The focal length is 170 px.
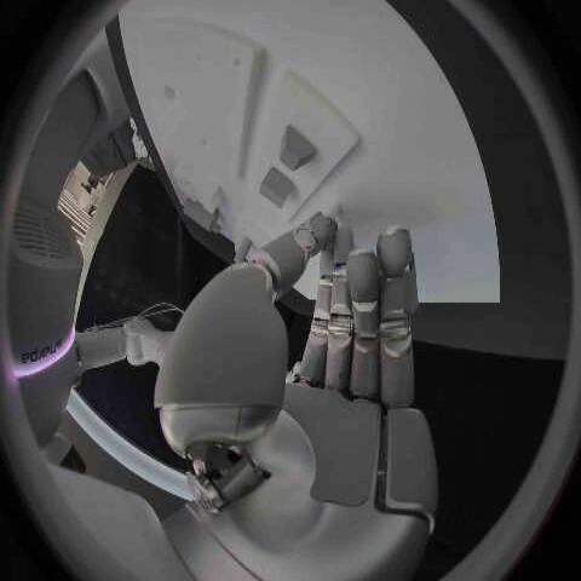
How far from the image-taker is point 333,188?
0.379 ft

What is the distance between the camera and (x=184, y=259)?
47.05 inches

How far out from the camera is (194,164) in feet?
0.51

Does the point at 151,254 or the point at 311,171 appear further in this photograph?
the point at 151,254

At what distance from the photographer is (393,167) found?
7.7 centimetres

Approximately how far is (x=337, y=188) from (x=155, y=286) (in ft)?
4.68

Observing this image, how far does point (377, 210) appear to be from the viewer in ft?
0.36

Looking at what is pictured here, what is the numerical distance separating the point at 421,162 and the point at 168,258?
1475 mm

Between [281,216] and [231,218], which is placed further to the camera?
[231,218]

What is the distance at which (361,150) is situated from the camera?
0.08m

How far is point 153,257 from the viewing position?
96.2cm

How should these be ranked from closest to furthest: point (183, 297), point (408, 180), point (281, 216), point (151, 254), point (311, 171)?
point (408, 180) → point (311, 171) → point (281, 216) → point (151, 254) → point (183, 297)

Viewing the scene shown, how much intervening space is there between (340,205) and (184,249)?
56.48 inches

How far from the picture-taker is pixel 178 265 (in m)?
1.16

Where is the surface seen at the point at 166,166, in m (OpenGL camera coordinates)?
(-0.207, 0.163, -0.189)

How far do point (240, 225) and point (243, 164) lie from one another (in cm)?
10.3

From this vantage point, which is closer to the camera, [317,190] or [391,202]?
[391,202]

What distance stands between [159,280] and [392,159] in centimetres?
146.7

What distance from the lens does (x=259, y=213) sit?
0.19 meters

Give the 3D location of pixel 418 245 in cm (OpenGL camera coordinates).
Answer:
(10.2, 3.0, -11.0)

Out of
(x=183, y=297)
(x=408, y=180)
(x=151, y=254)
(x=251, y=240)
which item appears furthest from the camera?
(x=183, y=297)

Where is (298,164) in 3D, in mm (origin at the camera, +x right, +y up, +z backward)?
(3, 59, -84)

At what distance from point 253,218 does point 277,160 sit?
0.355 feet
